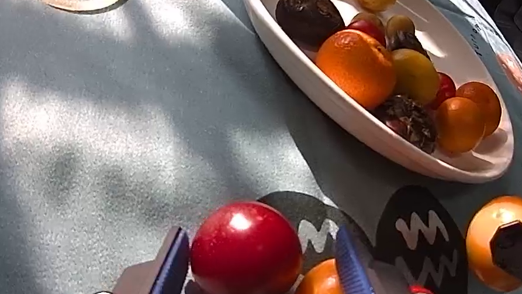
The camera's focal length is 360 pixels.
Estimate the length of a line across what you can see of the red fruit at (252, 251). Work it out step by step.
Physical size ≈ 3.7 cm
Edge pixels: (194, 278), (295, 232)
Size in pixels = √((295 - 194)² + (278 - 232)²) = 111 px
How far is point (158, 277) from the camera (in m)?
0.089
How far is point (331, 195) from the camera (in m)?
0.172
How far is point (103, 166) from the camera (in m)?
0.133
